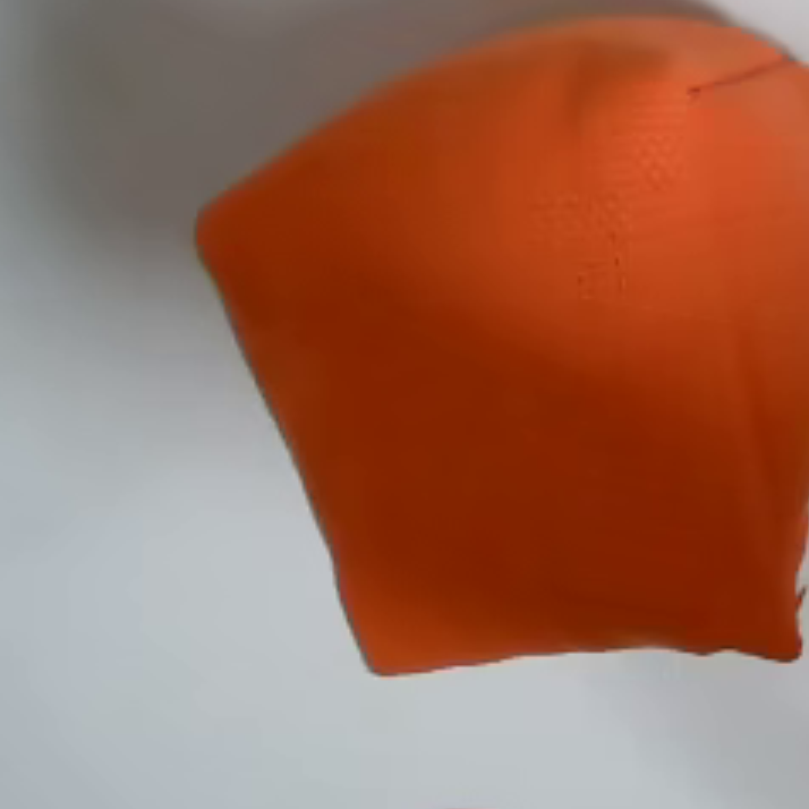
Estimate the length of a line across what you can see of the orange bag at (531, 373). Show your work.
Actual size ≈ 6.2 cm
Edges: (517, 36), (543, 654)
Size in pixels = √((543 - 517)² + (654 - 36)²) = 619 px
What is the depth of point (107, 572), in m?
0.223
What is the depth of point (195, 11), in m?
0.181
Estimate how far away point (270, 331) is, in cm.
11.5
